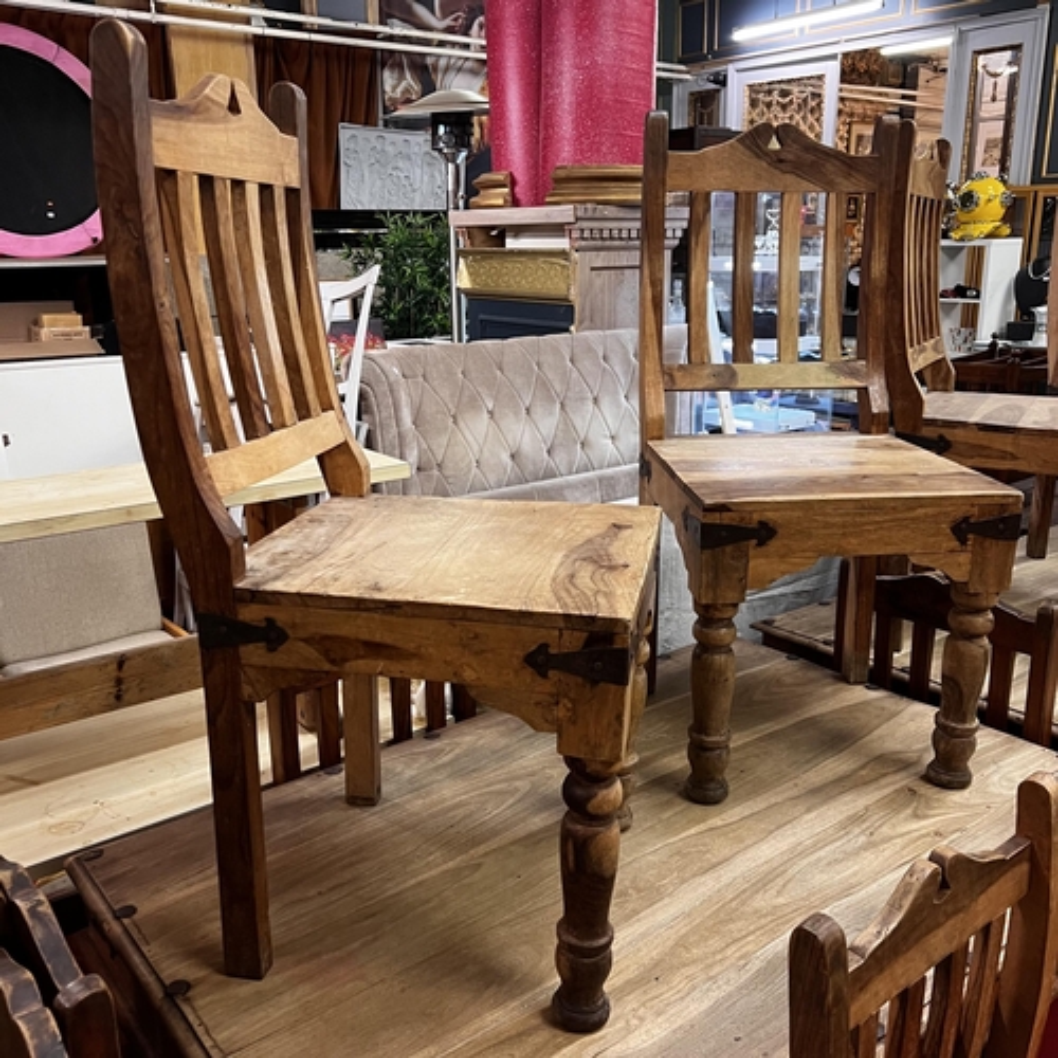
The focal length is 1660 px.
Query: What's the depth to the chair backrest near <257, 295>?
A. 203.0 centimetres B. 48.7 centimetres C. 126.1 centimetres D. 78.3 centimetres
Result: A.
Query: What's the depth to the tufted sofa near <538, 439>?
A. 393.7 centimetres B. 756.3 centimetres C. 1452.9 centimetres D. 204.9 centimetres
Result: A.
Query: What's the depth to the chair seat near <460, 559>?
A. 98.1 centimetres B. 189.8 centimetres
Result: B.
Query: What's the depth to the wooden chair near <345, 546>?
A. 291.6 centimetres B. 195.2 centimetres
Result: B.
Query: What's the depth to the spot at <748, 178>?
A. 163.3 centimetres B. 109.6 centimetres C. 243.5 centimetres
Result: C.
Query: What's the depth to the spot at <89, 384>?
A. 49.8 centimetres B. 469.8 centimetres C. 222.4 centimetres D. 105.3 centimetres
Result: B.
